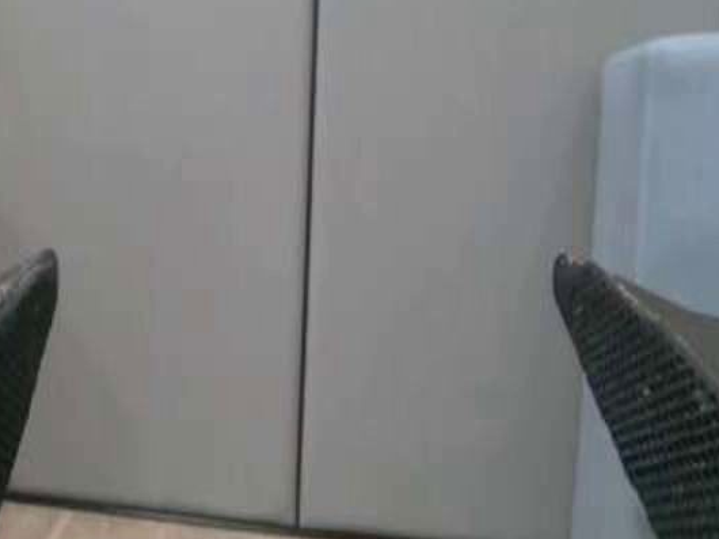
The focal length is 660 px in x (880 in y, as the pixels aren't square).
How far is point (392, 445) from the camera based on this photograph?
1.006 meters

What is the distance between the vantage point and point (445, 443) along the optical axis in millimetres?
1005

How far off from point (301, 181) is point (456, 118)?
0.221 m

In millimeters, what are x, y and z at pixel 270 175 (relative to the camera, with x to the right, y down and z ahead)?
(-130, -101, 944)

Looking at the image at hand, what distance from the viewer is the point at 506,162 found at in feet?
3.092

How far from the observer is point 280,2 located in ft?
2.985

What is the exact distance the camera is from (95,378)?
0.984m

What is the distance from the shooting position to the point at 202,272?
963 millimetres

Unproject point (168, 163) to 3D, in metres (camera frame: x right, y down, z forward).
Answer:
(-0.280, -0.117, 0.939)

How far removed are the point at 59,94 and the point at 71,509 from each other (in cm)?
49.2

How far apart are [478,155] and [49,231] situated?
25.06 inches

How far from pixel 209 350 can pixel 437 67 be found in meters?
0.449

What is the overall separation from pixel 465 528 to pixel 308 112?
1.702ft

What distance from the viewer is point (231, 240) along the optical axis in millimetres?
957

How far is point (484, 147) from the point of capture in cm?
94.0

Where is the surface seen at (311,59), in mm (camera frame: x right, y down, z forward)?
(-69, -220, 921)

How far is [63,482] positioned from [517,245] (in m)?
0.749

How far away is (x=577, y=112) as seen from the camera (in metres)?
0.933
